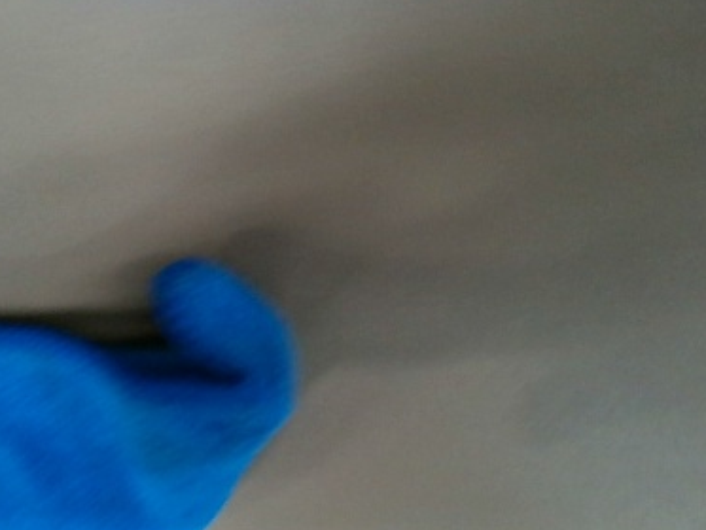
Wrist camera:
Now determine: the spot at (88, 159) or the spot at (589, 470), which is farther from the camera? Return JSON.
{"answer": "spot at (589, 470)"}
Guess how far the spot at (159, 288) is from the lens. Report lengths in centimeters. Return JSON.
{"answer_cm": 17.8}
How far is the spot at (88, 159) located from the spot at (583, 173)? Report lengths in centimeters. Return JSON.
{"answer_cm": 10.8}
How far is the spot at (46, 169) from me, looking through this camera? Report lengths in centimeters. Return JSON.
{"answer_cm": 16.6}
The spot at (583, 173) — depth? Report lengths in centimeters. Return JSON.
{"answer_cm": 15.7}
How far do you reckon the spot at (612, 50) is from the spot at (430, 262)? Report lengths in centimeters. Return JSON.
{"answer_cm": 5.7}
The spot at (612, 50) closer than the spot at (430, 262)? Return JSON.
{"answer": true}
